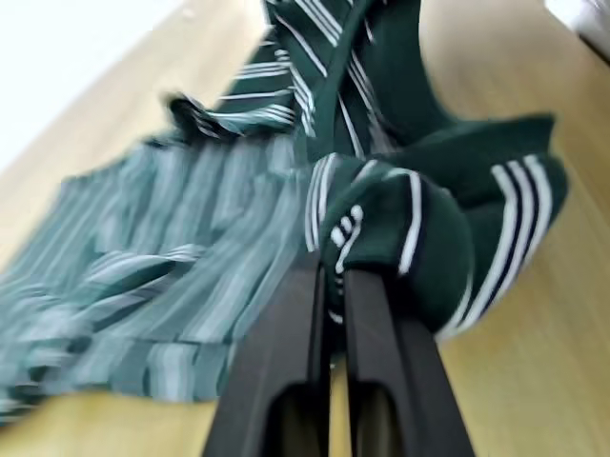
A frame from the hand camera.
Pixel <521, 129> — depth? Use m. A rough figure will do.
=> around 0.14m
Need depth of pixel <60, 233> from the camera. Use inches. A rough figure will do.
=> around 12in
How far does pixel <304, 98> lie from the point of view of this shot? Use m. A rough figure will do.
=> around 0.25m
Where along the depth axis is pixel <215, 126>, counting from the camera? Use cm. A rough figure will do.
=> around 29cm
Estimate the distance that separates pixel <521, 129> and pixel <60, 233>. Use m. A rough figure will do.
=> around 0.40m
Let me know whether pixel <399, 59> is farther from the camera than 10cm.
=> yes
